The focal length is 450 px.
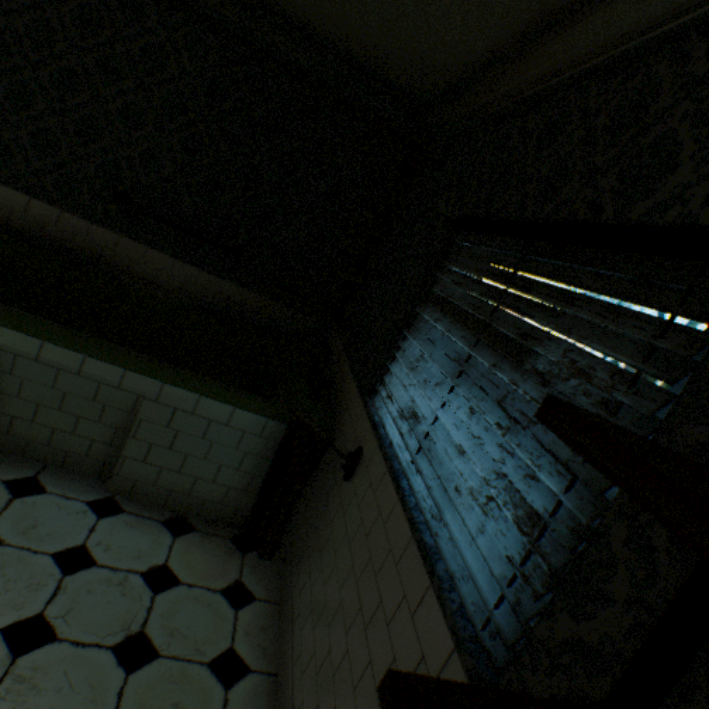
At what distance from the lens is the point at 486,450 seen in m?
1.47

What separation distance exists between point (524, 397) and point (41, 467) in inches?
110

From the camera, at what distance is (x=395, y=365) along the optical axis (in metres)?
2.51

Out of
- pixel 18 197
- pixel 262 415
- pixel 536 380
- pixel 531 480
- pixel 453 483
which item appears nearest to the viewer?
pixel 531 480

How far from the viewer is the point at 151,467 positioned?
2.84 metres

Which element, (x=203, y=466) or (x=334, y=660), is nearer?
(x=334, y=660)

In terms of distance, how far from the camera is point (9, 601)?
206cm

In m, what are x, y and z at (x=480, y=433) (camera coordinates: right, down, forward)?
(0.43, 0.27, 1.50)

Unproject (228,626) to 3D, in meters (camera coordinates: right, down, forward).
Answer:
(-0.61, 1.36, 2.36)

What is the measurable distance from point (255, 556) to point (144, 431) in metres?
1.01

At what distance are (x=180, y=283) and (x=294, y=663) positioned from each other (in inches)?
117

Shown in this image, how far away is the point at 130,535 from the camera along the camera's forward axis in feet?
8.64

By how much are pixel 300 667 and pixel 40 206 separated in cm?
368

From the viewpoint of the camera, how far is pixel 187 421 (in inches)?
110

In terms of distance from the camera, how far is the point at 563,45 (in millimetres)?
1795

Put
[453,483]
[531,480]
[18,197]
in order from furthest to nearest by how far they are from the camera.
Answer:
1. [18,197]
2. [453,483]
3. [531,480]

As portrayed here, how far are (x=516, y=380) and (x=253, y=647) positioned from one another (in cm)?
191

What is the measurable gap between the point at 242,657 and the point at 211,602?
0.33 metres

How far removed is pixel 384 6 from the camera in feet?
7.94

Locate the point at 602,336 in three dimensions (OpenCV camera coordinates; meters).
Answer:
(0.67, -0.05, 1.16)

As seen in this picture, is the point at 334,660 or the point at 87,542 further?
the point at 87,542

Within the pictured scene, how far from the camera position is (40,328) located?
253 cm

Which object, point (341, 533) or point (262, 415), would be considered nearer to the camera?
point (341, 533)
